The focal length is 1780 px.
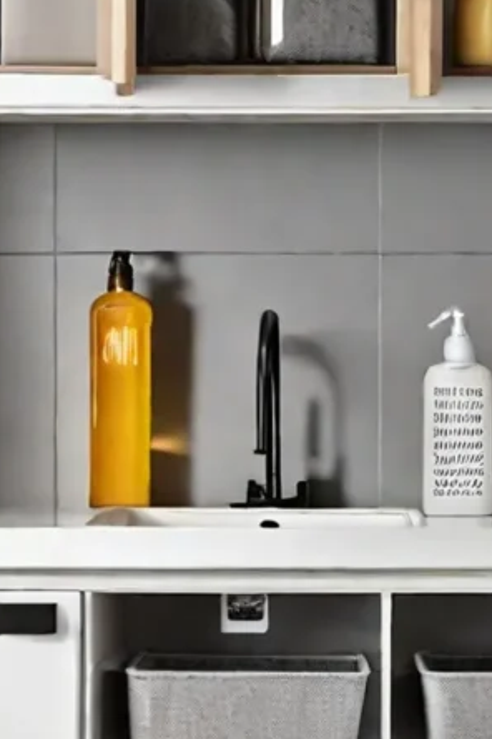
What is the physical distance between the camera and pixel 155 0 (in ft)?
8.21

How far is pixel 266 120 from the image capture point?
9.21 ft

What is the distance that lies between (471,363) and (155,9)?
71cm

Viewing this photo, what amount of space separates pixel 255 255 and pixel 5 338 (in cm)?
42

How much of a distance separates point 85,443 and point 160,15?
71cm

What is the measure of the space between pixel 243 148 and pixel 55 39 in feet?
1.56

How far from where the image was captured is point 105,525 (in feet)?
8.27

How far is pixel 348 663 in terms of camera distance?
2640mm

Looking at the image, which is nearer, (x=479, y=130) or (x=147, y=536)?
(x=147, y=536)

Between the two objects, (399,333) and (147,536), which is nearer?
(147,536)

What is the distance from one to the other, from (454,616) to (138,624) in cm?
50

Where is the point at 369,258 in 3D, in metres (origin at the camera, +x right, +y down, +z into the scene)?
(0.20, -0.18, 2.84)

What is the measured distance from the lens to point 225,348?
2.83 m

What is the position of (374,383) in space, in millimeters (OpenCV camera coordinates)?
(204, 22, 2836)

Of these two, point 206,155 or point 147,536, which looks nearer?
point 147,536

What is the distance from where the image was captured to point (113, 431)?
276 cm

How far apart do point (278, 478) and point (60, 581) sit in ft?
1.56

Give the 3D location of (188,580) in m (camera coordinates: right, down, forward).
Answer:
(-0.08, 0.29, 2.42)

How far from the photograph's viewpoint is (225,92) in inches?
96.3

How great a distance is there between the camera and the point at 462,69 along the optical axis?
2.47 m

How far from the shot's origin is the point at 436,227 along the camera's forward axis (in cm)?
284
